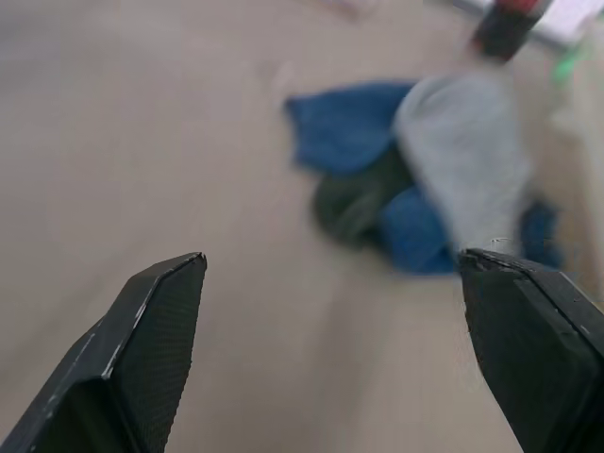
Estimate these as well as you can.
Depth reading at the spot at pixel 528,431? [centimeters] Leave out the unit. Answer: 6.7
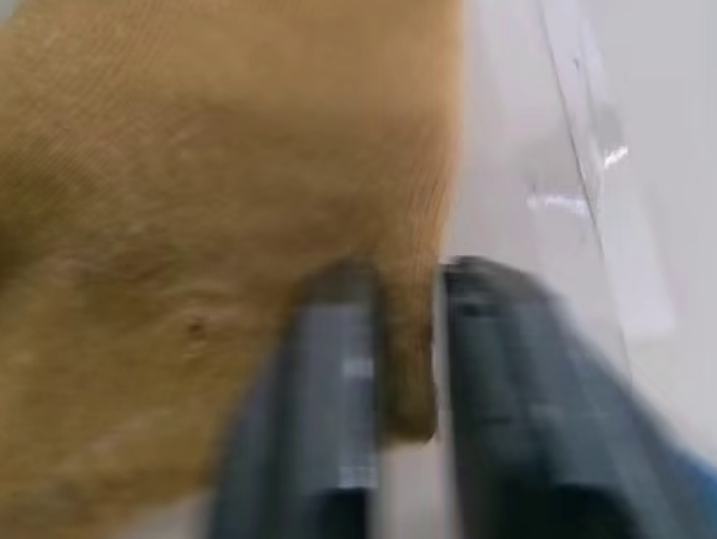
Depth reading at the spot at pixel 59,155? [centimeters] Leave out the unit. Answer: 8.9
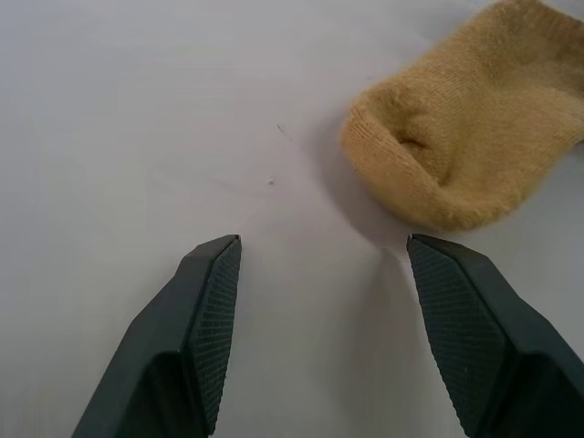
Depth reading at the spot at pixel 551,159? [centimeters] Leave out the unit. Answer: 11.1
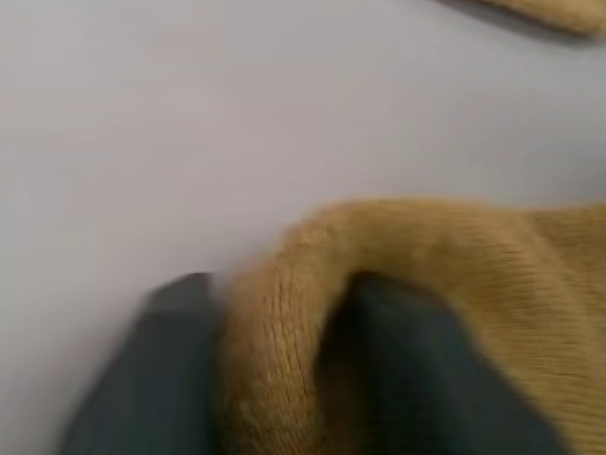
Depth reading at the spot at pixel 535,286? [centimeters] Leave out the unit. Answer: 10.1
